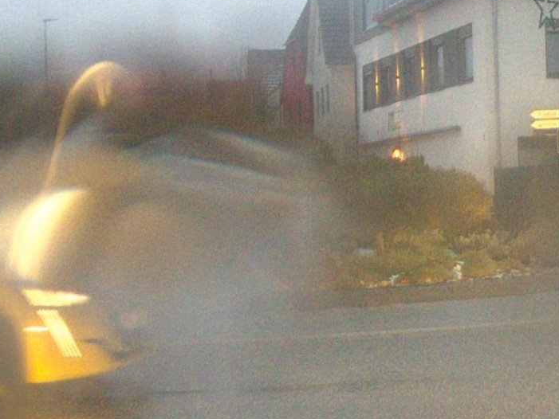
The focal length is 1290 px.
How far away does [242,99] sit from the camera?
63.8 metres

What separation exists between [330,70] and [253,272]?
145 ft

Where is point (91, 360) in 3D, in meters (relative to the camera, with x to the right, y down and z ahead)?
(-1.24, 0.96, 8.89)

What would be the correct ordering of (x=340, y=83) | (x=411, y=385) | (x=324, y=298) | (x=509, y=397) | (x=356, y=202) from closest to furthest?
(x=509, y=397), (x=411, y=385), (x=324, y=298), (x=356, y=202), (x=340, y=83)

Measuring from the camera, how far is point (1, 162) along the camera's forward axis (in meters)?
16.3

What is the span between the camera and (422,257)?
15.2m

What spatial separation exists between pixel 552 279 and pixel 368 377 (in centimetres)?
635

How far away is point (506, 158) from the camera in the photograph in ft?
124

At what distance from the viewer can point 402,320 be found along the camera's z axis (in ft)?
40.5

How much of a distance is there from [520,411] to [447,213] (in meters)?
10.7

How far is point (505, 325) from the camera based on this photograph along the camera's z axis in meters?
11.7

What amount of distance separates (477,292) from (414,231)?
1.38 metres

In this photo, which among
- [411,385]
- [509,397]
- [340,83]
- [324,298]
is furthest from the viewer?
[340,83]

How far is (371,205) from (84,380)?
21.2ft

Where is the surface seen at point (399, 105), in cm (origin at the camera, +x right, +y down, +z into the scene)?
(434, -359, 4673)

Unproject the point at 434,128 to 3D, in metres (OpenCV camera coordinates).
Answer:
(5.18, -2.57, 42.81)

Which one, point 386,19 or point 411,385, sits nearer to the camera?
point 411,385

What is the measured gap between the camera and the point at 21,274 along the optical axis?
344 inches

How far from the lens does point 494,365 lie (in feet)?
31.9

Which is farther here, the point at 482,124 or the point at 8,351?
the point at 482,124

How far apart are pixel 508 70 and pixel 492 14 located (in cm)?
165

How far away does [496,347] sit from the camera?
35.0 feet

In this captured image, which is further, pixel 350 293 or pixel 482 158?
pixel 482 158
